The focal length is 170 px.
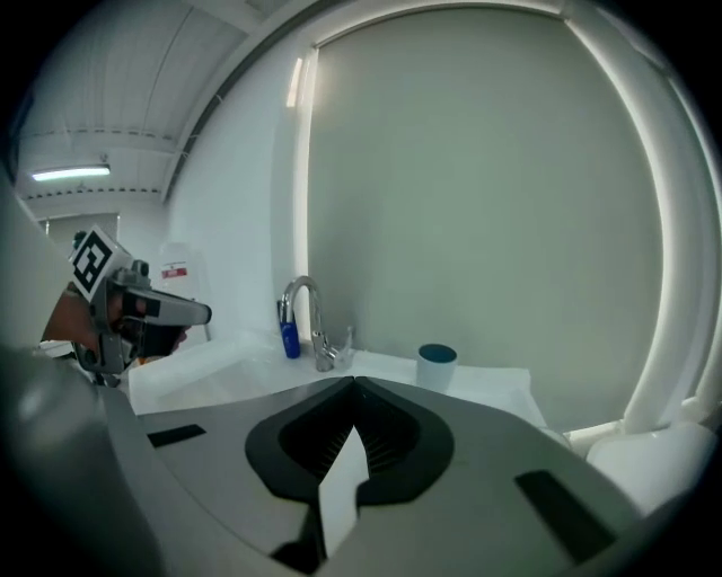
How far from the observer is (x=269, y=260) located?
560 millimetres

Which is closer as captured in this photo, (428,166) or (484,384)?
(484,384)

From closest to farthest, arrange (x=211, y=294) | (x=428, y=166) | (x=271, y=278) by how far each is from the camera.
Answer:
1. (x=428, y=166)
2. (x=271, y=278)
3. (x=211, y=294)

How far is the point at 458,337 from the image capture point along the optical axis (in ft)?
1.510

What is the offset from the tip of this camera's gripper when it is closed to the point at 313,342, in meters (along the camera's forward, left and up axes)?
(0.310, 0.113, -0.077)

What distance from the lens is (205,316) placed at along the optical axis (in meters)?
0.169

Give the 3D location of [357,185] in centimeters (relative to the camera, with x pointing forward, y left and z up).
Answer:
(53.3, 1.1, 36.7)

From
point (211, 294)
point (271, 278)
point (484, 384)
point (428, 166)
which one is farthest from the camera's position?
point (211, 294)

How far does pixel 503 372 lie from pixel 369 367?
1.081ft

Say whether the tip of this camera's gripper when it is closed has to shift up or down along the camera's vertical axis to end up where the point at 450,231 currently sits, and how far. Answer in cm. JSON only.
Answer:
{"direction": "up", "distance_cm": 22.1}

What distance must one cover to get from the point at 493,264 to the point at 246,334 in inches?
37.17

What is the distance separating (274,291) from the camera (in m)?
0.571

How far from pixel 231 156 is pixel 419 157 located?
94.6cm

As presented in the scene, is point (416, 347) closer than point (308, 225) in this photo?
Yes

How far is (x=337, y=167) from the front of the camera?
0.554 metres

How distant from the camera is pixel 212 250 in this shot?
805mm

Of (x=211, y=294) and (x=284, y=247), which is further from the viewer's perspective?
(x=211, y=294)

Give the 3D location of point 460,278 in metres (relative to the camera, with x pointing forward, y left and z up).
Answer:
(0.439, -0.284, 0.035)

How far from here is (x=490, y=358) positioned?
420mm

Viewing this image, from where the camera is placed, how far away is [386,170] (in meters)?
0.481

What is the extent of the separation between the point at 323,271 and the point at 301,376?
1.267ft

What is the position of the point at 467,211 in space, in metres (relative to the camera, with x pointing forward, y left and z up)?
(0.401, -0.298, 0.222)

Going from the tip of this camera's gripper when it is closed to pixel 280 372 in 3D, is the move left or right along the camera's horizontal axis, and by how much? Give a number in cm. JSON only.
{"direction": "left", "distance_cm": 22.5}

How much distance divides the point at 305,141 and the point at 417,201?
1.928 feet

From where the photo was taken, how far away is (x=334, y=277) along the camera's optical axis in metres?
0.628

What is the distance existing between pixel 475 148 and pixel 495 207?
19.3 centimetres

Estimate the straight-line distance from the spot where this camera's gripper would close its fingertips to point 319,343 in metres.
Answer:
0.329
